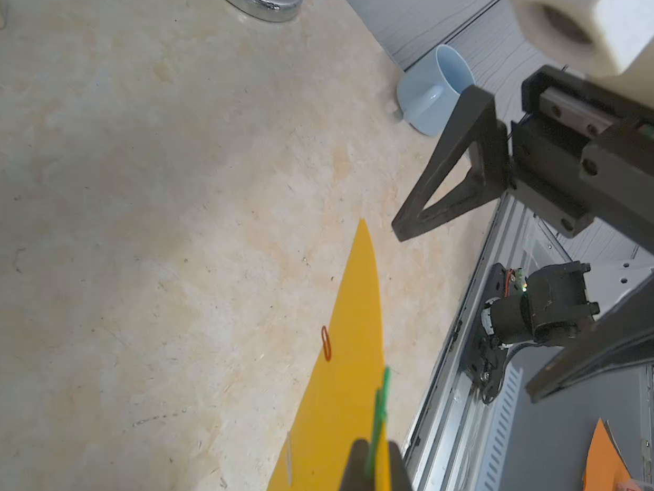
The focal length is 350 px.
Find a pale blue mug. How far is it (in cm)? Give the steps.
Position in the image: (432, 86)
Edges: (409, 123), (457, 52)
Apparent size = sqrt((457 - 409)^2 + (123 - 52)^2) = 86 px
Real size ≈ 13.1 cm
Distance from the camera = focal length * real size / apparent size = 350 * 13.1 / 86 = 53.3 cm
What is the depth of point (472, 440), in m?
0.438
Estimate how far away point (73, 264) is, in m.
0.257
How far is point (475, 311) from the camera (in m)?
0.508
